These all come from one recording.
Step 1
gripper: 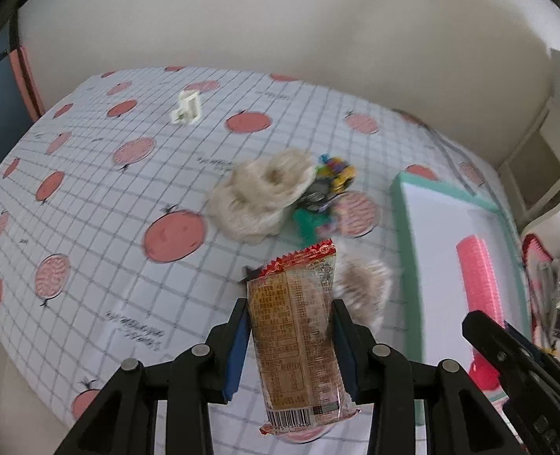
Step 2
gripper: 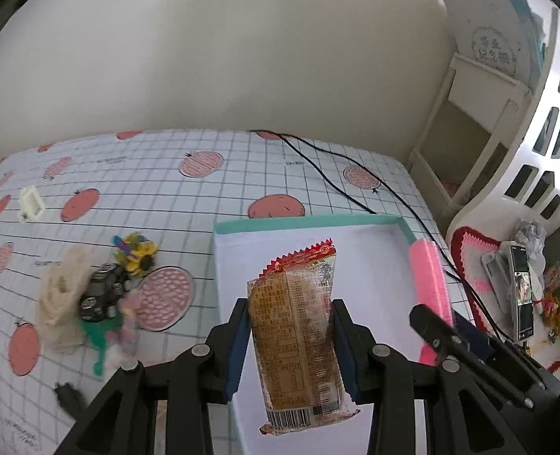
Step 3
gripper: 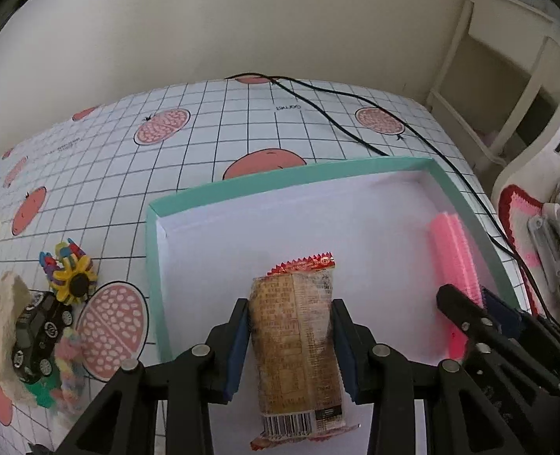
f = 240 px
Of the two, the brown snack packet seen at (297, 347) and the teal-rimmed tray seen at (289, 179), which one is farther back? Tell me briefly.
Looks like the teal-rimmed tray.
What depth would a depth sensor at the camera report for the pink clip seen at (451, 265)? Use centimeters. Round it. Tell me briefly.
About 13 centimeters from the camera.
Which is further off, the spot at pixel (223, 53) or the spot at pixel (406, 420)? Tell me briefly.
the spot at pixel (223, 53)
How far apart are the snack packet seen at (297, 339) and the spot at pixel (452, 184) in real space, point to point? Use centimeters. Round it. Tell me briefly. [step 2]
Around 58 centimeters, point to point.
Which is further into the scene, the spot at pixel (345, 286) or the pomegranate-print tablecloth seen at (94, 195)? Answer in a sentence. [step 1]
It's the pomegranate-print tablecloth seen at (94, 195).
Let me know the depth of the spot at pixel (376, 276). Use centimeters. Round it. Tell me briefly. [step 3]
15 centimeters.
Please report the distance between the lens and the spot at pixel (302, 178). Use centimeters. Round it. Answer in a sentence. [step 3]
I'd say 16 centimeters.
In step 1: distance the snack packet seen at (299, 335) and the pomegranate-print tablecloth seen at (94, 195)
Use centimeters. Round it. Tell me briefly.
Estimated: 33 centimeters.
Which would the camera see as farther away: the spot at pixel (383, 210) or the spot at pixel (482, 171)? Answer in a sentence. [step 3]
The spot at pixel (482, 171) is deeper.
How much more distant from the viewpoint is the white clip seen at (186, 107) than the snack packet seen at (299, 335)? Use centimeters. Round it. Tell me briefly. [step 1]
About 22 centimeters further away.
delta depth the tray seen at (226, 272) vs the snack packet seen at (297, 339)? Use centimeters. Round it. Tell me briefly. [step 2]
By about 13 centimeters.
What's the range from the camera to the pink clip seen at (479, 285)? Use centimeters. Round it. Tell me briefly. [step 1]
Around 11 centimeters.
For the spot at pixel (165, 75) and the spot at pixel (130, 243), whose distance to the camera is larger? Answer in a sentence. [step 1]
The spot at pixel (165, 75) is deeper.
